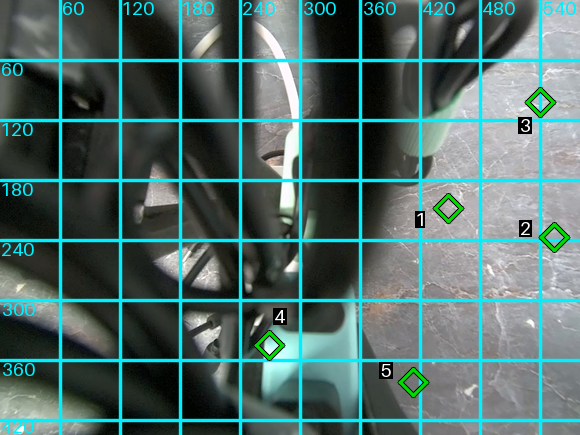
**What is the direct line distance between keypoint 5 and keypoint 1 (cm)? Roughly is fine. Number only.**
10

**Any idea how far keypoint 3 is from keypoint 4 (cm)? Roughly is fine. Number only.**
24

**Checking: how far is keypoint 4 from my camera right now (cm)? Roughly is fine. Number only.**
7

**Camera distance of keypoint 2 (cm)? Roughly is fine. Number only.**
14

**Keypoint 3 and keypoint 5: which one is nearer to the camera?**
keypoint 5

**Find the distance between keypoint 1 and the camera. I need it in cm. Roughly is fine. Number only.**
15

